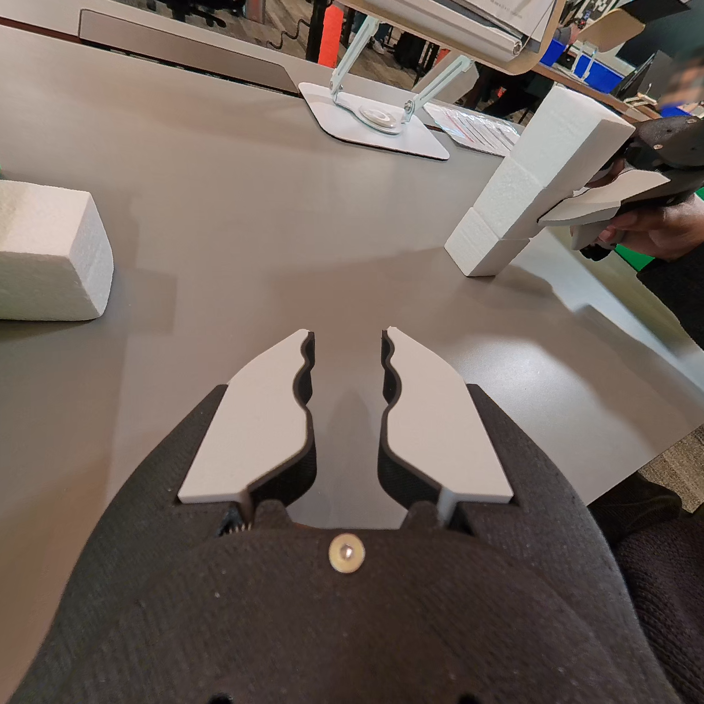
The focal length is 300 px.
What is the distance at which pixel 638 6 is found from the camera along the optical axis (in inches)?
66.85

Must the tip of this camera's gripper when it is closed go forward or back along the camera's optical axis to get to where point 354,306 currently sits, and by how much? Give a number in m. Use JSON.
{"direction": "forward", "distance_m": 0.094}

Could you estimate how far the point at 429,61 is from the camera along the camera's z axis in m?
3.58

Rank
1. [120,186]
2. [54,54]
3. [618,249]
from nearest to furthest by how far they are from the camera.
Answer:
[120,186] < [54,54] < [618,249]

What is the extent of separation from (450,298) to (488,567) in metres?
0.26

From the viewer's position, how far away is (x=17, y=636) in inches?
3.98

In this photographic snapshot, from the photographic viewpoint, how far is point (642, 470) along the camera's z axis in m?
1.23

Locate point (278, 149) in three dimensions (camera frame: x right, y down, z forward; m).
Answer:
(-0.083, -0.230, 0.335)

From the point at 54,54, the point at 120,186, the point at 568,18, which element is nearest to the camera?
the point at 120,186

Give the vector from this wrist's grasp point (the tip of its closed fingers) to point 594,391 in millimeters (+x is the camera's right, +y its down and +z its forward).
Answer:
(226, 46, 130)

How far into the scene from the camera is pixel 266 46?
263.7 cm

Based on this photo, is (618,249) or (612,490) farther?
(618,249)

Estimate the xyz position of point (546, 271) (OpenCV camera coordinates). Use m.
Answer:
(0.248, -0.102, 0.377)

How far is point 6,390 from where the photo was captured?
0.450ft

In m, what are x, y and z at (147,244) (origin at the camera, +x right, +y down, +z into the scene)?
(-0.143, -0.075, 0.207)

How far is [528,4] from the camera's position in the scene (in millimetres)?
345

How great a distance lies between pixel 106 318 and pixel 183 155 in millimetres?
194

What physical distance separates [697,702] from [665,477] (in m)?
1.66

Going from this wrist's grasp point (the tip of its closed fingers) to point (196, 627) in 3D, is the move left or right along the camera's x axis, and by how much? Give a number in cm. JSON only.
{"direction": "left", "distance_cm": 2.1}

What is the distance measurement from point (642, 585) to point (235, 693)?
10.93 inches

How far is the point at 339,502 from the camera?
6.14 inches

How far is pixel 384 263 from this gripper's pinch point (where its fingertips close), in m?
0.16

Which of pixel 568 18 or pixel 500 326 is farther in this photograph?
pixel 568 18

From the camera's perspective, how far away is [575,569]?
51 millimetres

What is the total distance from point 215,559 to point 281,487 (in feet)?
0.07

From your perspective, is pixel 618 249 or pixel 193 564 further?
pixel 618 249

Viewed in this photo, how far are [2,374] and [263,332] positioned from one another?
0.12m
